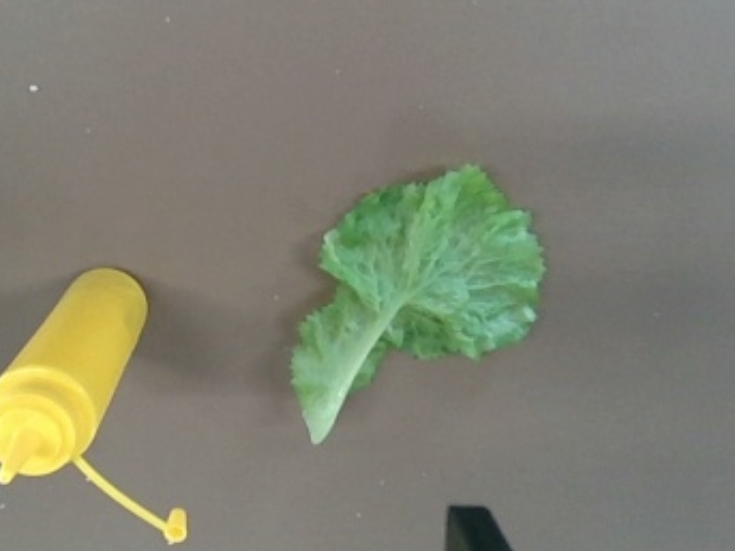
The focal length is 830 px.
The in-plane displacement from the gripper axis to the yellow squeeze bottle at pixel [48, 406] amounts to 7.4cm to the left and 3.3cm down.
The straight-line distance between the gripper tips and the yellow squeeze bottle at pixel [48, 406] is 18.5cm.
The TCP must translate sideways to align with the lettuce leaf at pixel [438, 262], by 10.8cm to the right.
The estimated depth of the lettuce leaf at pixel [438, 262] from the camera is 45.2cm.
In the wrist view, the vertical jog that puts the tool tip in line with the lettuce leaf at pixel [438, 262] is 0.4cm up.
